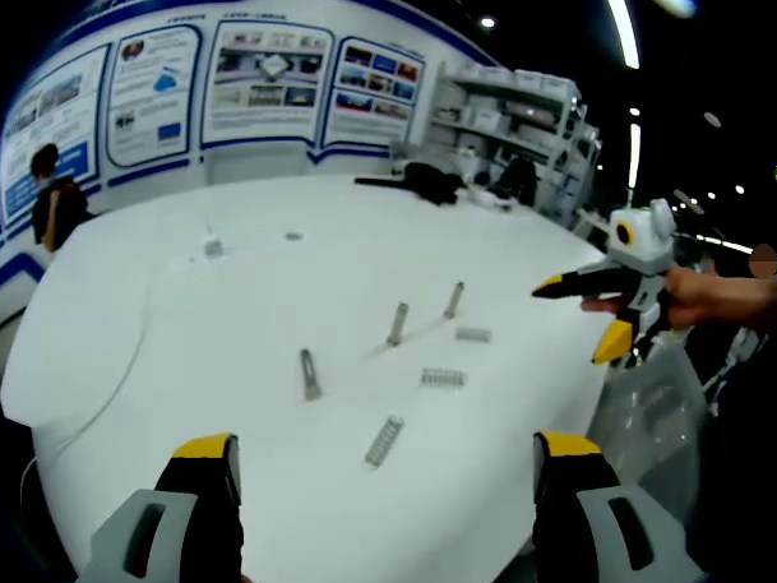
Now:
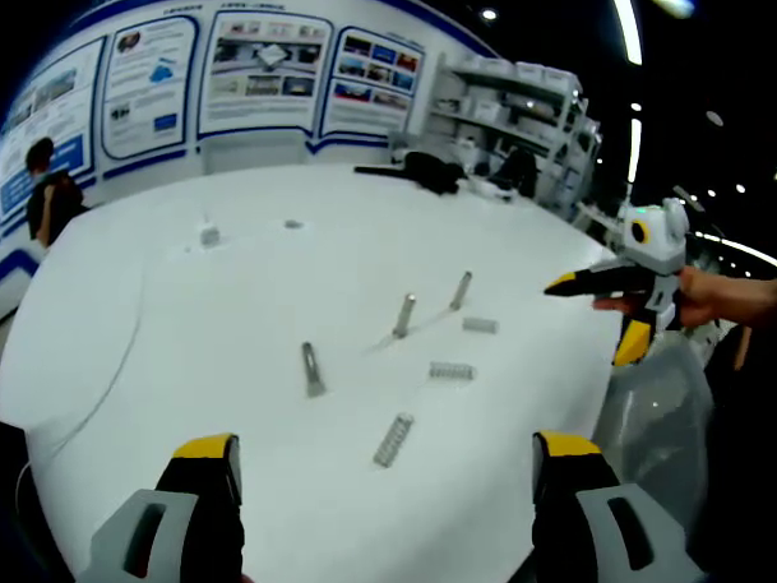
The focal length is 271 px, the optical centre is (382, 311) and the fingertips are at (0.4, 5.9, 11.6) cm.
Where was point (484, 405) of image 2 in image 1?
[477, 409]
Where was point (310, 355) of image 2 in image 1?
[308, 361]
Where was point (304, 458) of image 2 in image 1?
[300, 457]
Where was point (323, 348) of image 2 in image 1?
[320, 355]
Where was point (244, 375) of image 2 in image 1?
[244, 380]
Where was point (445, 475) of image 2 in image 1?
[436, 475]
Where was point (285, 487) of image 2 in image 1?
[281, 485]
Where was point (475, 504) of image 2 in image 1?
[466, 503]
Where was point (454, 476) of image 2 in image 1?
[445, 476]
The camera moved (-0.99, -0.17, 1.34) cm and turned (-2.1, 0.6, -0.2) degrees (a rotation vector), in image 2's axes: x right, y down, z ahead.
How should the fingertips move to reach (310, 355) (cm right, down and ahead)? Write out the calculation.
Match in image 1: (308, 361)
Lens distortion: small
Without the rotation = (308, 361) rotated by (2.1, -0.6, 0.2) degrees = (305, 351)
Shift in x = 305 - 310 = -5 px, too small to triangulate
Depth by eye ≈ 26.4 cm
Right of the camera ≈ -7.2 cm
Down from the camera ≈ 4.5 cm
Offset = (right, down, depth) - fingertips = (-7.2, 4.5, 26.4) - (0.4, 5.9, 11.6) = (-7.6, -1.4, 14.8) cm
Would closing now pinch that exact spot? no
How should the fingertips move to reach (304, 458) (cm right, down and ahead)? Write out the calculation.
Match in image 1: (300, 457)
Lens distortion: too large to triangulate
Depth by eye ≈ 19.0 cm
Right of the camera ≈ -6.3 cm
Down from the camera ≈ 12.0 cm
Offset = (right, down, depth) - fingertips = (-6.3, 12.0, 19.0) - (0.4, 5.9, 11.6) = (-6.7, 6.1, 7.4) cm
Would closing now pinch that exact spot? no
